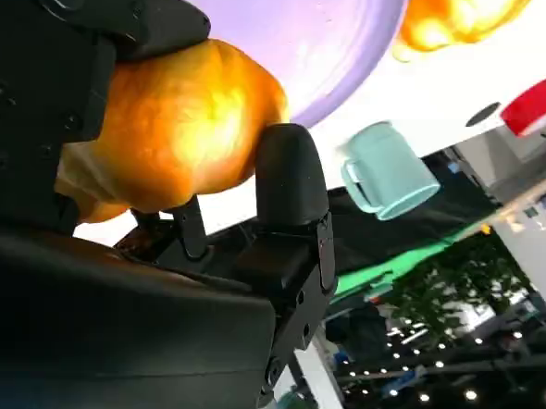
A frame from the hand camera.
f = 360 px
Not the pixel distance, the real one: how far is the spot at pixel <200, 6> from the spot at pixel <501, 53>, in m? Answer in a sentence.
The distance from the spot at pixel <200, 6> to the spot at pixel <501, 53> is 0.35 m.

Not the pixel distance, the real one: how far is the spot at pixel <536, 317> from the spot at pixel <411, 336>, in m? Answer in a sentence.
The distance from the spot at pixel <536, 317> to the spot at pixel <411, 336> is 1.29 m.

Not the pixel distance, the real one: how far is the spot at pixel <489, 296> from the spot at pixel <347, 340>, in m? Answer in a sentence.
The distance from the spot at pixel <489, 296> to the spot at pixel <347, 340> is 1.78 m.

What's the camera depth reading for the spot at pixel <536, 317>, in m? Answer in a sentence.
The spot at pixel <536, 317> sits 3.71 m from the camera.

